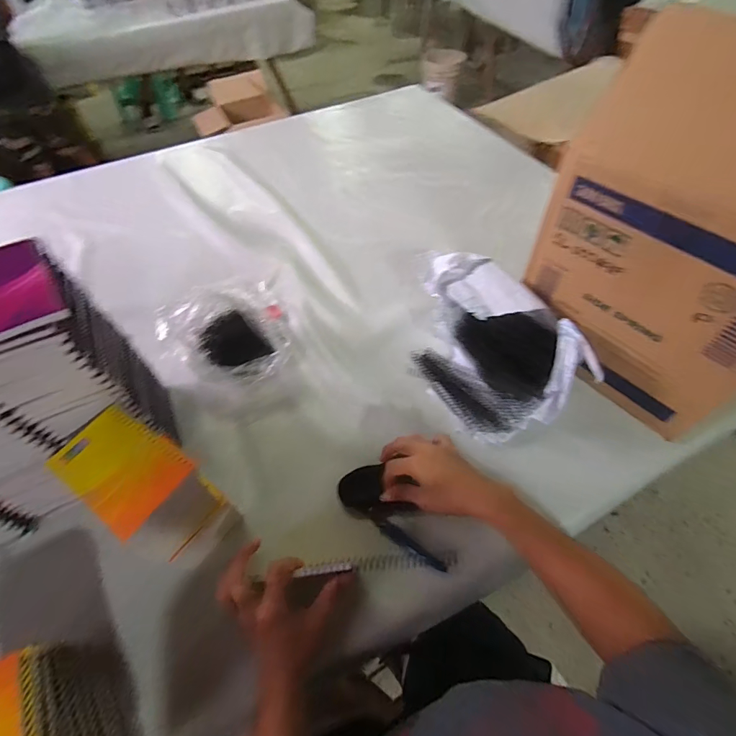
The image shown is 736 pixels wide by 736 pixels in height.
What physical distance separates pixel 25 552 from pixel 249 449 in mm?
279

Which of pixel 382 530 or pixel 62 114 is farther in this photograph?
pixel 62 114

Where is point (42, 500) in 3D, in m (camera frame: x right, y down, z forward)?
(-0.386, 0.157, 0.482)

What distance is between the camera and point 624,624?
0.339 meters

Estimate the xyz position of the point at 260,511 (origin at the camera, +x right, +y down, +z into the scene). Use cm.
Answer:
(-13.1, 17.5, 49.5)

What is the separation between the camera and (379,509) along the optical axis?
492mm

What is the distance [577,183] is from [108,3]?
8.756ft

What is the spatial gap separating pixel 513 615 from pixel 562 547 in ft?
3.118

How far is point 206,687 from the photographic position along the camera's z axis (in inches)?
15.68

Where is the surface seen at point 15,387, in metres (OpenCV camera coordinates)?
(-0.307, 0.017, 0.354)

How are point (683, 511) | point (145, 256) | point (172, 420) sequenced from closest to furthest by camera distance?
point (172, 420), point (145, 256), point (683, 511)

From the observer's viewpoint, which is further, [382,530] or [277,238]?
[277,238]

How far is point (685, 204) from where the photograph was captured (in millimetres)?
394

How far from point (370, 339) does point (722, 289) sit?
42.7 cm

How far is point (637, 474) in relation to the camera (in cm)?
53.4

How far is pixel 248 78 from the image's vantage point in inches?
81.41

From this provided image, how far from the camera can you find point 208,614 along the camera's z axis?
0.436 metres

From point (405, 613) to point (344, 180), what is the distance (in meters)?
0.932

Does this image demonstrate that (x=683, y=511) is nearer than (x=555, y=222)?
No

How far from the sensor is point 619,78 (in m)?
0.399

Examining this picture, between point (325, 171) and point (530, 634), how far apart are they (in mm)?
1306

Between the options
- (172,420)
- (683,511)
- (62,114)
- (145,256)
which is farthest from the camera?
(62,114)

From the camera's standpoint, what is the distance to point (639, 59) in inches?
15.27
